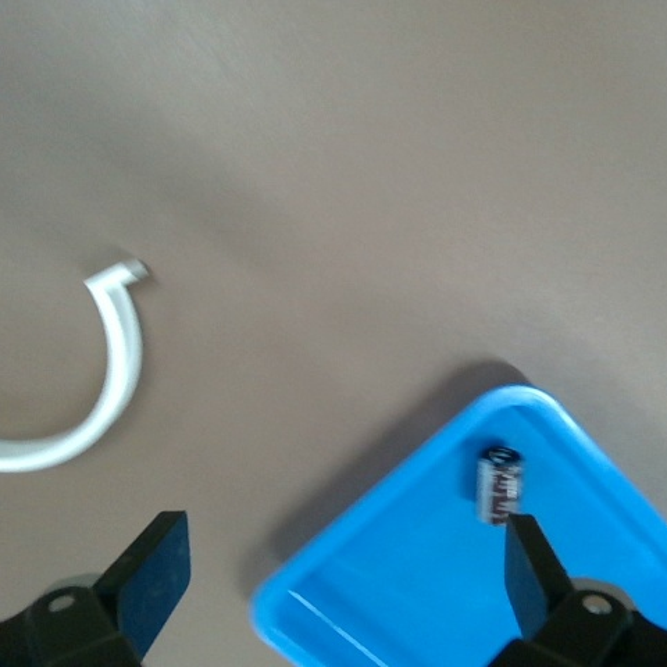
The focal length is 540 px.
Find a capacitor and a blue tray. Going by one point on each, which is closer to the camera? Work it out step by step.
Capacitor: pixel (502, 464), depth ≈ 35.2 cm
Blue tray: pixel (399, 584), depth ≈ 40.3 cm
Comparison: 35.2 < 40.3
Closer to the camera: capacitor
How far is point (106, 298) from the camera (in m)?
0.311
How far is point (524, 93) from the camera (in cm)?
32.1
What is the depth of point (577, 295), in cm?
35.6
